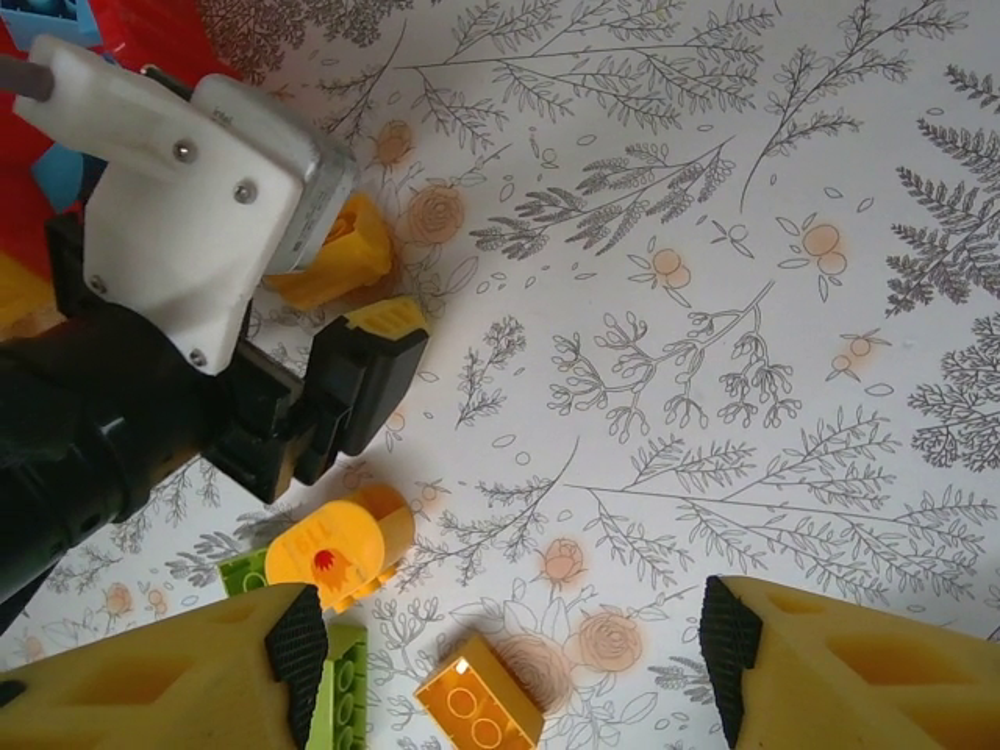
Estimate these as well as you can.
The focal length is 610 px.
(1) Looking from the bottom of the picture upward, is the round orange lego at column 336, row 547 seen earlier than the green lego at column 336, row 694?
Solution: no
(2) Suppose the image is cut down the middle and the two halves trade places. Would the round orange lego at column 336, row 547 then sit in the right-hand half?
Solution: yes
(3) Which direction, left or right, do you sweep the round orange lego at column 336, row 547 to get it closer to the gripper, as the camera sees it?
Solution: right
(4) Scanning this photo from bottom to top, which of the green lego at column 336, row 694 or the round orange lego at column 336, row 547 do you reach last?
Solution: the round orange lego
